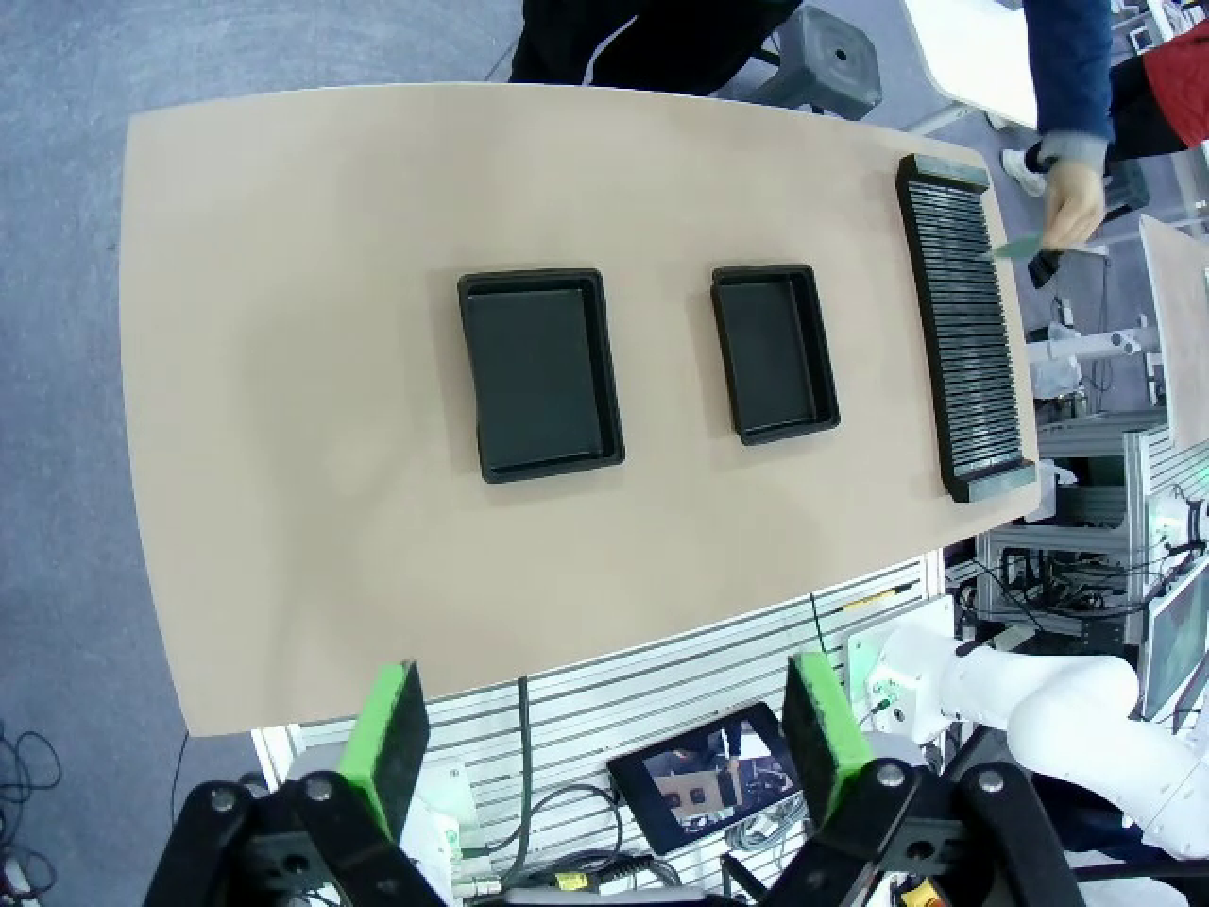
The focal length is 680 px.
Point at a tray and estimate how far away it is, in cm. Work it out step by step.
Location: (535, 325)
Edge pixels: (475, 380), (610, 362)
Size in the image = √((610 − 475)² + (380 − 362)²) = 136 px
Actual size ≈ 12.9 cm
Distance = focal length × actual size / size in the image = 680 × 12.9 / 136 = 64.5 cm
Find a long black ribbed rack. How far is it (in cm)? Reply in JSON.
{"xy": [985, 463], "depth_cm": 86.5}
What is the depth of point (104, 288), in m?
1.158
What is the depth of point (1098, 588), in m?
1.987
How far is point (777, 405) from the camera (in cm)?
74.9
